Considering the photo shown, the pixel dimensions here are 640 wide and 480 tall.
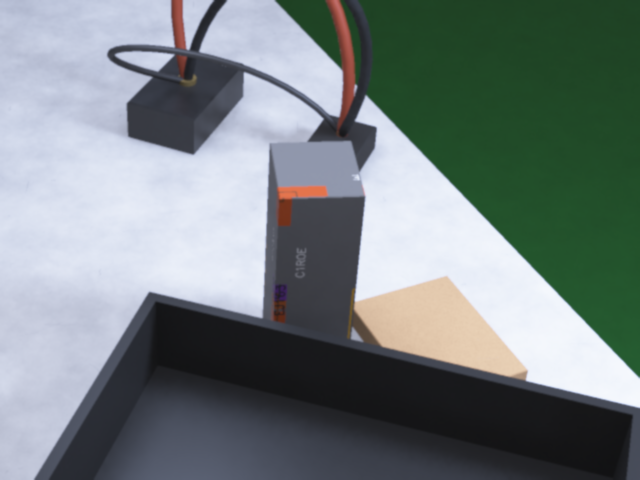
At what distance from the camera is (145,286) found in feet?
3.596

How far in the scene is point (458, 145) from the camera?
271.3 centimetres

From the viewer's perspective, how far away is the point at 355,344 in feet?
3.095

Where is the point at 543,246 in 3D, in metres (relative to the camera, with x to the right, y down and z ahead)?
(0.453, 0.013, 2.442)

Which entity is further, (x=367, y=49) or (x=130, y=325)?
(x=367, y=49)

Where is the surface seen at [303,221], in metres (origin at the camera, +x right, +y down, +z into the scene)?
(-0.013, -0.014, 0.916)

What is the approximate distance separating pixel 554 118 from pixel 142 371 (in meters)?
2.016

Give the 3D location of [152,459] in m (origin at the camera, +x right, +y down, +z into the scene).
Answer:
(-0.130, 0.170, 0.933)

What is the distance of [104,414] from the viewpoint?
2.972ft

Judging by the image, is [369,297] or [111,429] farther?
[369,297]

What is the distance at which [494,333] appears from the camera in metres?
1.043

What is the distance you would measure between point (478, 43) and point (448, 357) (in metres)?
2.179

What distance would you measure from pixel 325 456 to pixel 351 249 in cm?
16.4

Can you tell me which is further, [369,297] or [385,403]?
[369,297]

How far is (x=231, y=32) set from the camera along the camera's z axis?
1474 millimetres

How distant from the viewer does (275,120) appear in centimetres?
132.6

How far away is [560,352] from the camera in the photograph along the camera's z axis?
1060 mm

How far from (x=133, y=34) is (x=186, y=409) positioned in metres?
0.626

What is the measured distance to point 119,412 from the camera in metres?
0.940

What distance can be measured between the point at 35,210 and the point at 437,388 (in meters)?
0.460

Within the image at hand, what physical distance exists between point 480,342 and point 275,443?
0.669ft
